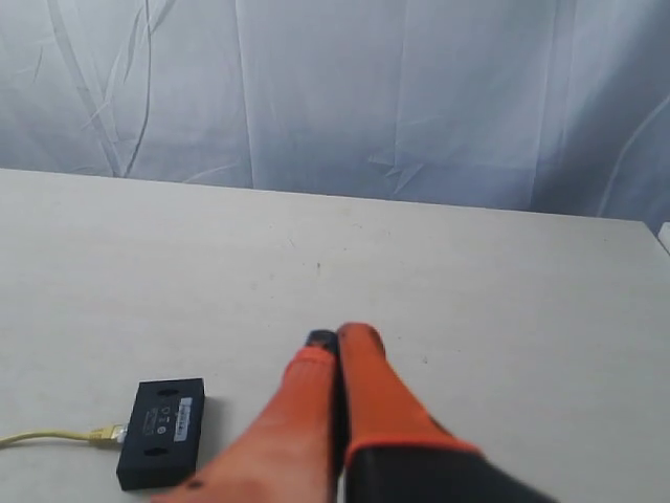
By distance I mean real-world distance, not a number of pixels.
need distance pixel (469, 99) to pixel (326, 304)
No need to be exact. -> 17 inches
Which lies at the greater depth: pixel (19, 37) or pixel (564, 455)? -> pixel (19, 37)
Camera-to-pixel (326, 304) range? No need to be exact. -> 23 inches
Answer this for the image: pixel (469, 99) closer to the camera than pixel (501, 401)? -> no
Give the 3D distance separating pixel (666, 432) and pixel (501, 401). No need to be exact. -> 6 inches
Estimate depth: pixel (666, 432). No need to be exact. -> 18 inches
Estimate the distance between the camera and pixel (612, 336). No need to be exact. -> 23 inches
Measure the straight-line distance from pixel (612, 336) to pixel (19, 37). No need to be exact. -> 38 inches
